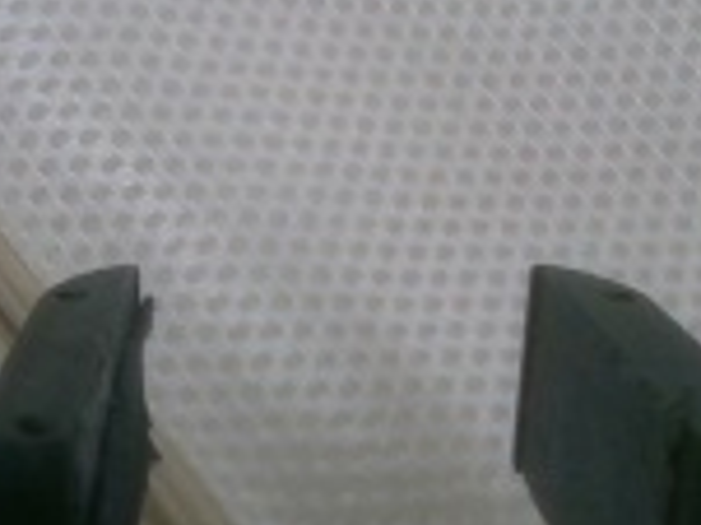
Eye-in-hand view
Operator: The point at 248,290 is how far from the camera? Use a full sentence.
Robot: The point at 248,290 lies at roughly 15.0 cm from the camera.
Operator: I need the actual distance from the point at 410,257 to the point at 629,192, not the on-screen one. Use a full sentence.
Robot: The Euclidean distance from the point at 410,257 to the point at 629,192 measures 3.8 cm.
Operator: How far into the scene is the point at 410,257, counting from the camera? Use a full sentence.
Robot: The point at 410,257 appears at a camera distance of 16.2 cm.
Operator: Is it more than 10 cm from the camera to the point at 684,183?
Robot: Yep.
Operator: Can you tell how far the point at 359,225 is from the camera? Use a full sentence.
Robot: The point at 359,225 lies at roughly 16.3 cm from the camera.
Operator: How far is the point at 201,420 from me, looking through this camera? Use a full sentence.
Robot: The distance from the camera to the point at 201,420 is 14.1 cm.
